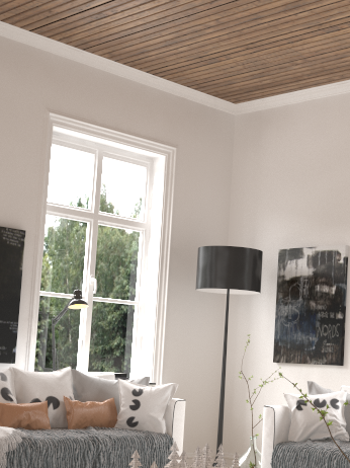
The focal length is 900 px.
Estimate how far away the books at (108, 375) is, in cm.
671.6
